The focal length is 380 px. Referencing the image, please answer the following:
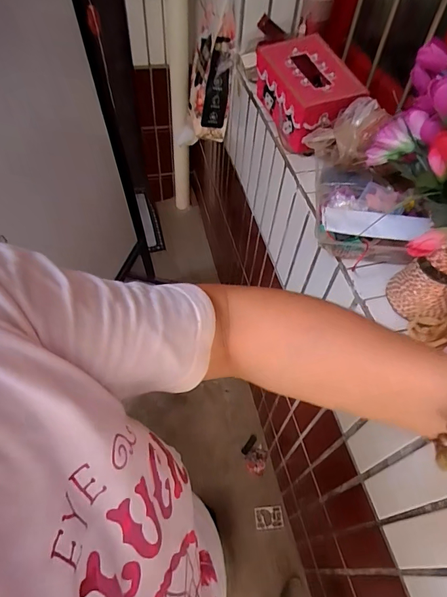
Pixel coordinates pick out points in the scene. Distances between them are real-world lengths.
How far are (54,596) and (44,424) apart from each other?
0.08m

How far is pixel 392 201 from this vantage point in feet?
1.98

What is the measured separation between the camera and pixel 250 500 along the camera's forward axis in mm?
1197

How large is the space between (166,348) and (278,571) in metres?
1.12

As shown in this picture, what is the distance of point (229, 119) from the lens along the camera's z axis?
1120mm

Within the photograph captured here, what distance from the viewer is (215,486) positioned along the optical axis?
4.040 feet

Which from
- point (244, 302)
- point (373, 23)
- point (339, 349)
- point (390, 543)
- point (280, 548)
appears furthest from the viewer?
point (280, 548)

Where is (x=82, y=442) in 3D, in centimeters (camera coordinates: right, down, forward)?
(-7.7, 7.9, 20.8)

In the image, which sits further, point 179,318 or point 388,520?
point 388,520

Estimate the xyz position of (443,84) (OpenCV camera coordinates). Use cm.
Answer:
(19.7, -19.1, 34.0)

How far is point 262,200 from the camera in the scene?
969 millimetres

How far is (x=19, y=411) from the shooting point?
7.24 inches

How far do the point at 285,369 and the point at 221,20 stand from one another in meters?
1.04

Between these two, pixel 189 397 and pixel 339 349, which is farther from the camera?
pixel 189 397

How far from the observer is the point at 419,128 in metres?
0.41

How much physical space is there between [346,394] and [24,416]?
20.4 centimetres

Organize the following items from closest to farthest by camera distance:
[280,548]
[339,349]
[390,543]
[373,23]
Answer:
[339,349]
[390,543]
[373,23]
[280,548]

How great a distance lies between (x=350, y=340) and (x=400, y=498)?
0.47 m

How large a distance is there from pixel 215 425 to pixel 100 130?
1.10m

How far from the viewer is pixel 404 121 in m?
0.41

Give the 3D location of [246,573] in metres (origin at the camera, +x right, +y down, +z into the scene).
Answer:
(0.067, 0.789, 1.090)

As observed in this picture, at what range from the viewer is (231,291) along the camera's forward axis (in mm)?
342

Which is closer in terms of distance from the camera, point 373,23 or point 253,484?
point 373,23
